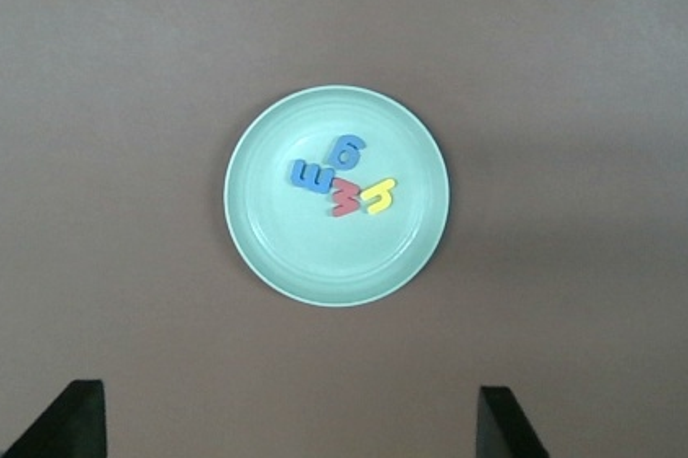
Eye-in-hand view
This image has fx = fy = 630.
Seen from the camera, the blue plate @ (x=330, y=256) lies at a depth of fifty-nine centimetres.
